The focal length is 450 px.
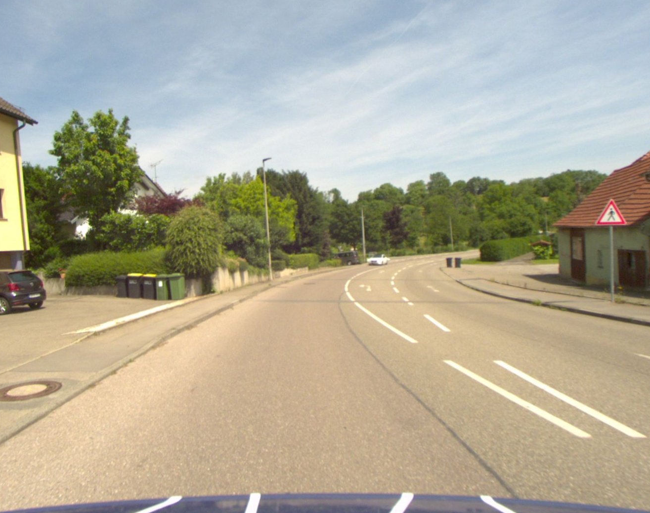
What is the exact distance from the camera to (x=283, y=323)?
12.2m

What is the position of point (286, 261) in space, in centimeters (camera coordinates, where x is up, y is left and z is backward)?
(-47, 352, -3704)

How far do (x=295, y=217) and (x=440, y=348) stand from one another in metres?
38.2

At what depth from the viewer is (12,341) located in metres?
9.07

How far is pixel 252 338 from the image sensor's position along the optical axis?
973 cm

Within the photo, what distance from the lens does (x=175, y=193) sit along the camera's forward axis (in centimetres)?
2169

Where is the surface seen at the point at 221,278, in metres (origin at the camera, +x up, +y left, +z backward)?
(-0.97, 4.79, -19.63)

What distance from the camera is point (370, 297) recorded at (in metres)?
20.6

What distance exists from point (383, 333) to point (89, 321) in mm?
8144

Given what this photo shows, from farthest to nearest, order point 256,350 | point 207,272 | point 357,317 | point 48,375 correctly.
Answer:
point 207,272 → point 357,317 → point 256,350 → point 48,375

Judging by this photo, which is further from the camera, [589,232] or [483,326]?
[589,232]

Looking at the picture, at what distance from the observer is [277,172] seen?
49.6 meters

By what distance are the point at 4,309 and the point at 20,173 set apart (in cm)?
820

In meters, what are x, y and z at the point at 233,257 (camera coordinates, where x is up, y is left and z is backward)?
(-0.07, 5.46, -25.25)

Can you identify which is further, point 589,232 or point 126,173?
point 589,232

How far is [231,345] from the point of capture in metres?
8.83

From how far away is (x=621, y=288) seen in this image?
24.9 meters

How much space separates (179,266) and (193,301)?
1836mm

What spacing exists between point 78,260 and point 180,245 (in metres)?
5.86

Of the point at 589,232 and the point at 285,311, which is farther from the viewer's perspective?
the point at 589,232

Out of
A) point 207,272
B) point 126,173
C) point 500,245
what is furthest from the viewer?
point 500,245

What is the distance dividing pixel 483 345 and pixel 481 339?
690 mm

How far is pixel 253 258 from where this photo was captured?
26396 millimetres
